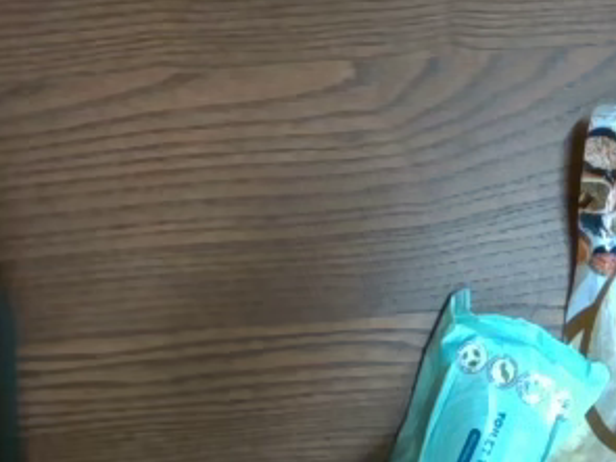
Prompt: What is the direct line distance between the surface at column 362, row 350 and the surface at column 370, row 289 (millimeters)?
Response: 29 mm

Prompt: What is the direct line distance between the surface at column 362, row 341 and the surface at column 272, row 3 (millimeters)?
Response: 168 mm

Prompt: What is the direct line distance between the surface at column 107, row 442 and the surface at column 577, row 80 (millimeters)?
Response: 279 mm

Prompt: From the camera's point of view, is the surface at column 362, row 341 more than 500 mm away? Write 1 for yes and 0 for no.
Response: 0

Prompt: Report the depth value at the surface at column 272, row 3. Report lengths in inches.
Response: 13.4 in

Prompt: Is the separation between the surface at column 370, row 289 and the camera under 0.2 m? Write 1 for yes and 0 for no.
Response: 0

